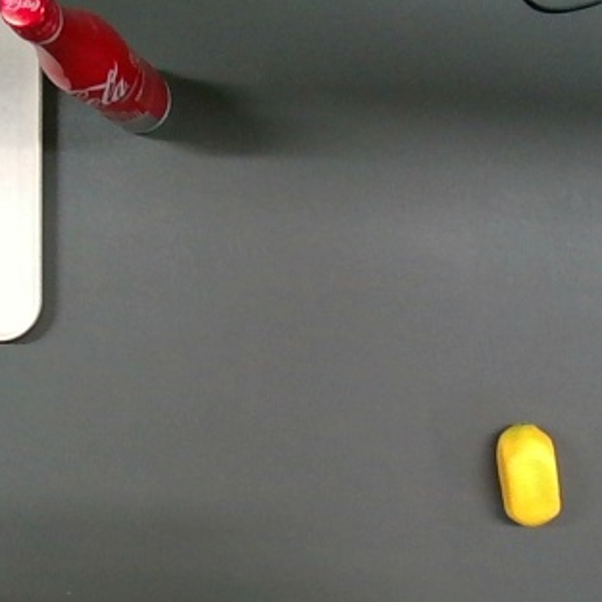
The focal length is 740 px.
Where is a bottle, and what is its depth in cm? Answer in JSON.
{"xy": [87, 58], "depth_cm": 45.0}
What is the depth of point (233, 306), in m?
0.595
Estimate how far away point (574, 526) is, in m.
0.615
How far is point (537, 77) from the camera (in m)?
0.576
